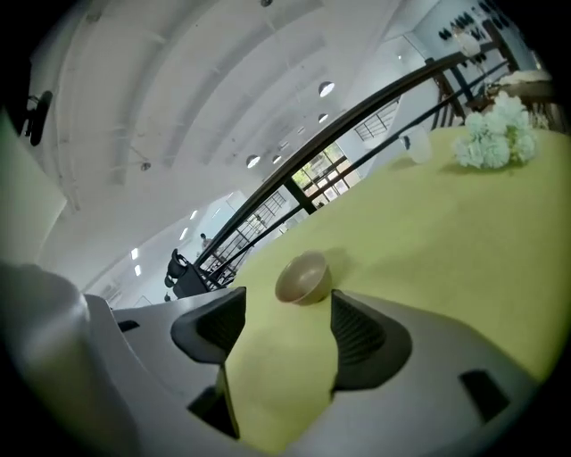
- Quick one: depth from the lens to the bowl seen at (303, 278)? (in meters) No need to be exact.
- That's 0.3 metres.
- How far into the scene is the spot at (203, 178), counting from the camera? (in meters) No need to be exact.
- I'd say 3.8 metres.
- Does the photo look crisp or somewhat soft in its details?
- The photo looks somewhat soft, with blurry details.
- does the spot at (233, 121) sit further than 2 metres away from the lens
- yes
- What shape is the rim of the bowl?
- The bowl's rim is round.
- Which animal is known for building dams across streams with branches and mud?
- The beaver is known for building dams.
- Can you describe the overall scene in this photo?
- A gripper with dark fingertips reaches over a yellow-green surface holding a small bowl and some pale flowers. Behind it is a dark railing in a bright indoor space with a white ceiling and hanging lights. The view is tilted and has dark rounded corners.
